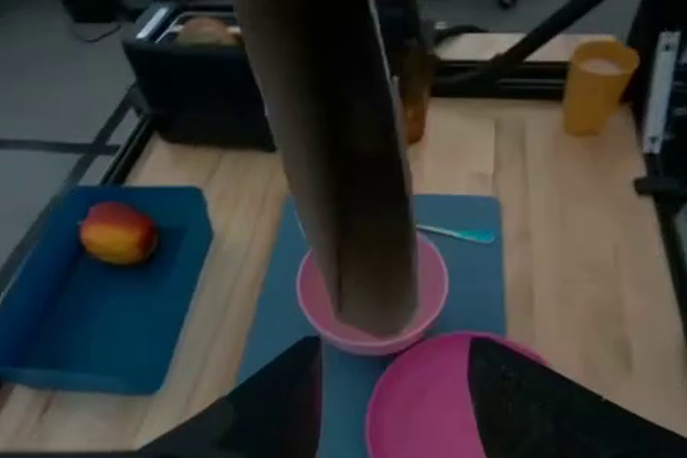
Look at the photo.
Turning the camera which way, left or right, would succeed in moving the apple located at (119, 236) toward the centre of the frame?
Left
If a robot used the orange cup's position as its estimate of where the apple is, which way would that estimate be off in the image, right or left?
Right
